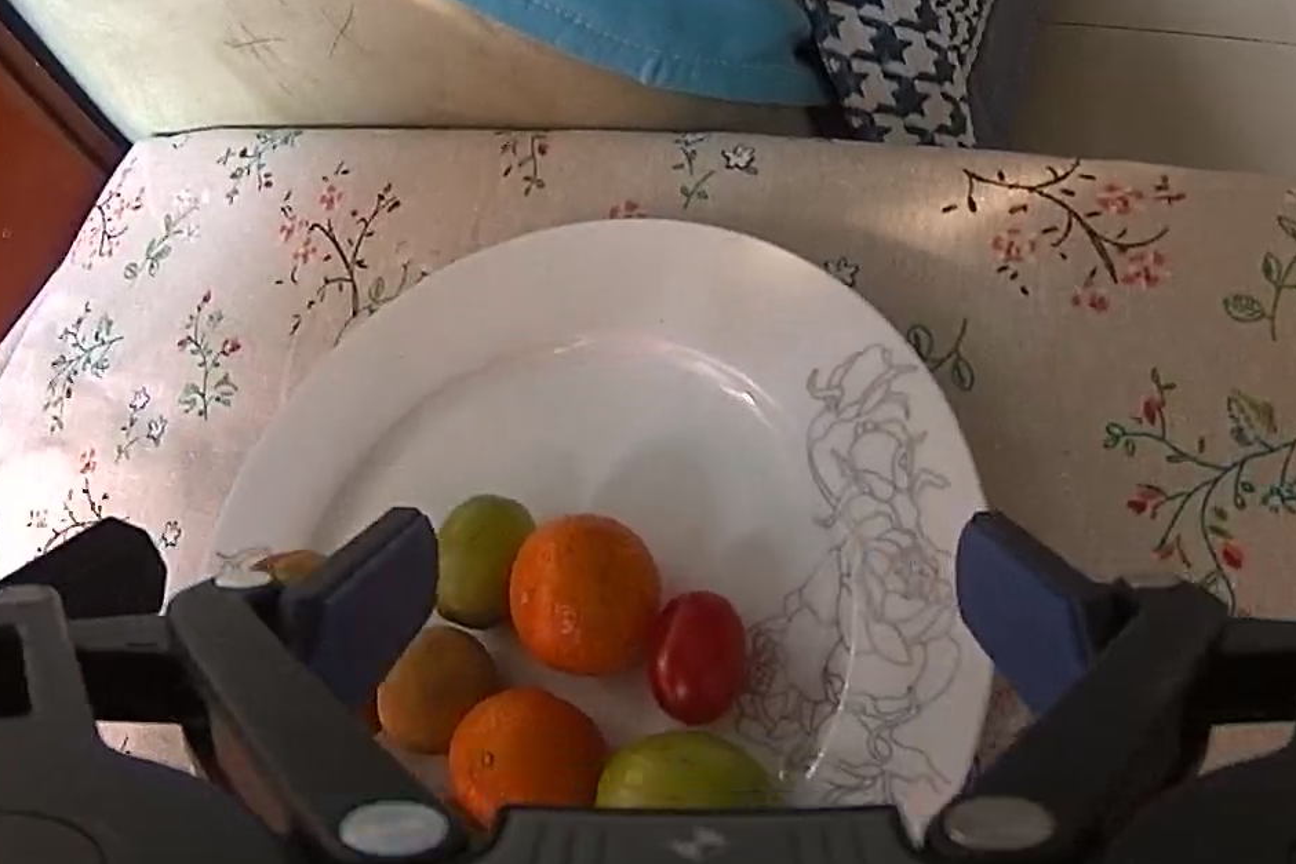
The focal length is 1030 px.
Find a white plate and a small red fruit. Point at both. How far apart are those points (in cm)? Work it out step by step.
White plate: pixel (690, 382), depth ≈ 24.1 cm
Small red fruit: pixel (696, 649), depth ≈ 18.9 cm
Gap in the image plane ≈ 4.7 cm
Depth gap = 24.1 - 18.9 = 5.2 cm
Total distance = √(gap in the image plane² + depth gap²) = √(4.7² + 5.2²) = 7.0 cm
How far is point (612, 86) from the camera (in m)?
0.286
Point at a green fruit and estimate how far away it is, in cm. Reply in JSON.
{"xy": [483, 531], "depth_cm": 21.7}
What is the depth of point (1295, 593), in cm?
17.0
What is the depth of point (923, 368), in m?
0.210
